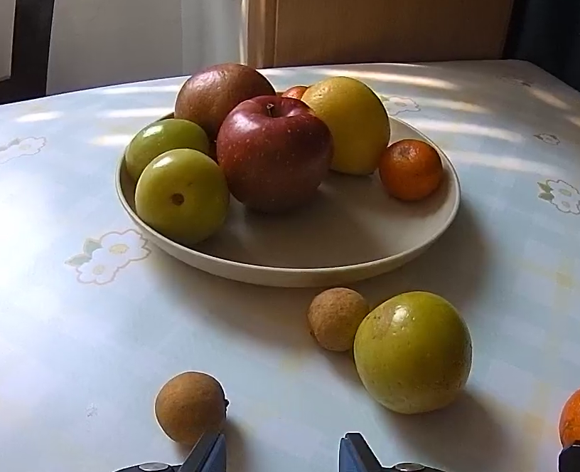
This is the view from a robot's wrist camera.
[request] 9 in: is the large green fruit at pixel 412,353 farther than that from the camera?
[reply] No
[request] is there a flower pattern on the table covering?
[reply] Yes, pale flowers.
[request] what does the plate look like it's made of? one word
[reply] Ceramic
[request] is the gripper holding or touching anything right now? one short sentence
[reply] No, the gripper is open and isn't holding anything.
